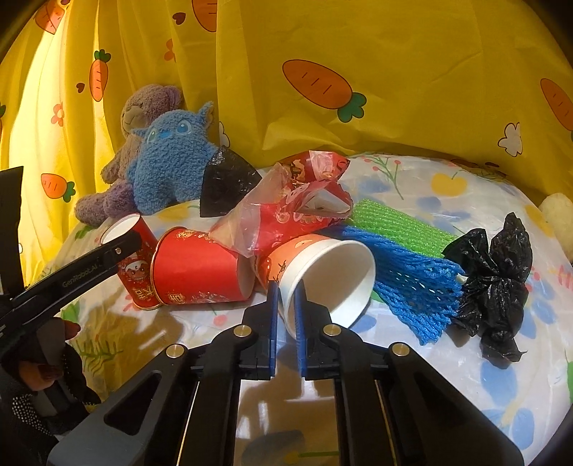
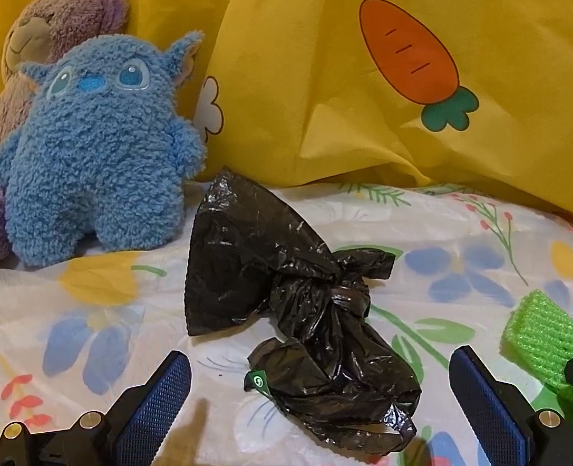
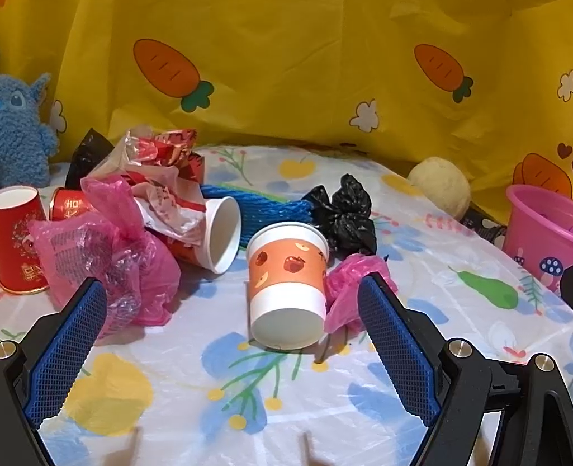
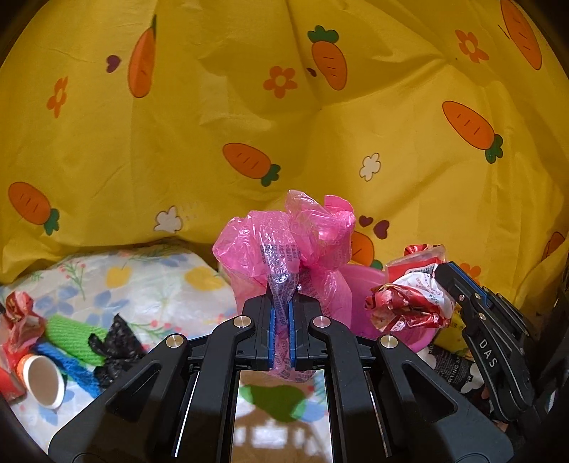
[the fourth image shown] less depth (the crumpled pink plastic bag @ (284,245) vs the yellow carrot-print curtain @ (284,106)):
crumpled pink plastic bag
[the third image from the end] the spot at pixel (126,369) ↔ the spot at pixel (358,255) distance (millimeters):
159
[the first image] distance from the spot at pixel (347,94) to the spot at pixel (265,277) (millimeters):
362
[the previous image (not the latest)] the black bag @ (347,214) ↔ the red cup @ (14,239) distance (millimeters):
321
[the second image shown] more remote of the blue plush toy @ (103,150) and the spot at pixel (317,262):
blue plush toy @ (103,150)
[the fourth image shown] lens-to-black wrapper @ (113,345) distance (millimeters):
161
